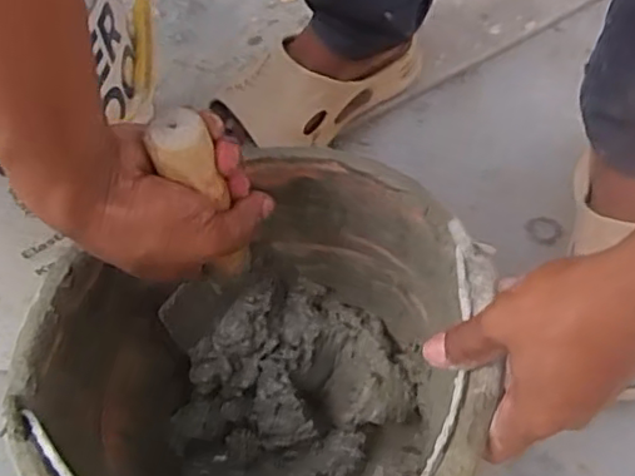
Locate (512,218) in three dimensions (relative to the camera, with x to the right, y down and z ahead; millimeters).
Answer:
(182, -18, 667)

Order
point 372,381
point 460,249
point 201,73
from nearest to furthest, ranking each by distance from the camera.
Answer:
1. point 460,249
2. point 372,381
3. point 201,73

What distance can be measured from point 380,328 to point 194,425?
156 mm

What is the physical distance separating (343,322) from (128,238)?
0.23 metres

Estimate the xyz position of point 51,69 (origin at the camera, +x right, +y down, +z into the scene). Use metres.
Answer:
(-0.104, -0.066, 0.294)

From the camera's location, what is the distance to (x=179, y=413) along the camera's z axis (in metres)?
0.53

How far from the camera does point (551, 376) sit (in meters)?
0.31

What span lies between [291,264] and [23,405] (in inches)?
8.51

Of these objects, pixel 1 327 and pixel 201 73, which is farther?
pixel 201 73

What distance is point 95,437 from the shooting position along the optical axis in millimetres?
439

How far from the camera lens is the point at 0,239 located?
453 millimetres

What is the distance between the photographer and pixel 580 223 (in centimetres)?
59.3

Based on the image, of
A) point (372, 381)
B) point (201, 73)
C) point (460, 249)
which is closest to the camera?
point (460, 249)

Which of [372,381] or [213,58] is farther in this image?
[213,58]

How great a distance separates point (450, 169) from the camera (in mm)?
700

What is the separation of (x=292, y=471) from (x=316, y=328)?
0.11 meters

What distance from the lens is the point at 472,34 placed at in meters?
0.79

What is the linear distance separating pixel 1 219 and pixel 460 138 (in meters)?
0.44

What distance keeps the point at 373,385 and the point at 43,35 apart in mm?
317

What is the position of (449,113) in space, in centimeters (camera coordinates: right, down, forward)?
(13.3, -12.5, 73.3)

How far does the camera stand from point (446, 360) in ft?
1.21

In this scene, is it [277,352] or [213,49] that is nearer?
[277,352]

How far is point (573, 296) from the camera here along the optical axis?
0.31 metres
